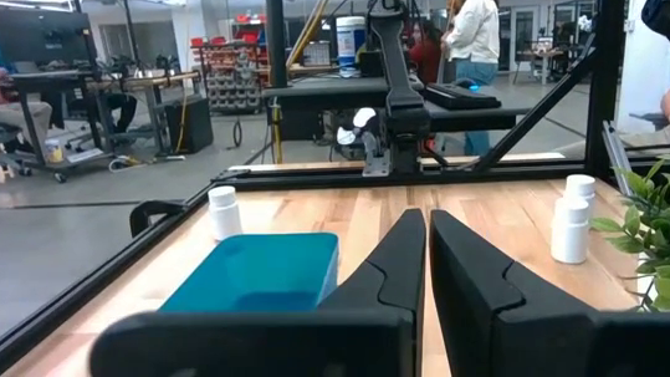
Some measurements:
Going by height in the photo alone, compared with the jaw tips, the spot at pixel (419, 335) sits lower.
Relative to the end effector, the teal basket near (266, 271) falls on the left.
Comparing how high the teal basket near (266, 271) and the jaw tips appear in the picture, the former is lower.
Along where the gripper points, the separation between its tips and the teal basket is 28.6 cm.
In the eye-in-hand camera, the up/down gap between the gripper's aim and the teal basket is 22.2 cm down.
